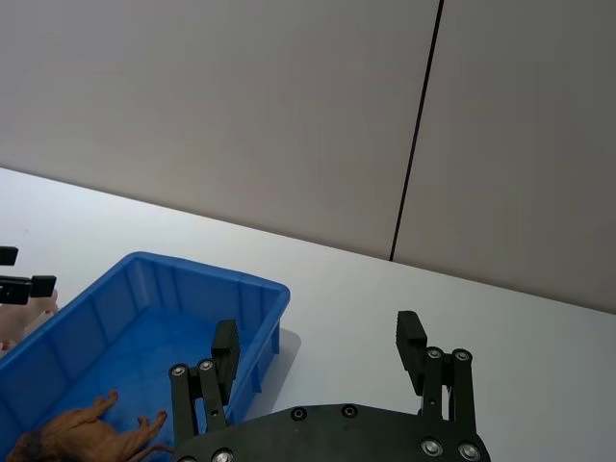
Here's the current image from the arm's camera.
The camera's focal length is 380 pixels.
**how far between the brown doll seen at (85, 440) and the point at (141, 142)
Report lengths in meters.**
0.433 m

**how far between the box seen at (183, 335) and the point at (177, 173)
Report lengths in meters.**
0.286 m

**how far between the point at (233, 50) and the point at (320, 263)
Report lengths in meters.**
0.291 m

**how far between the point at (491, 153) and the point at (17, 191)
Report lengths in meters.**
0.713 m

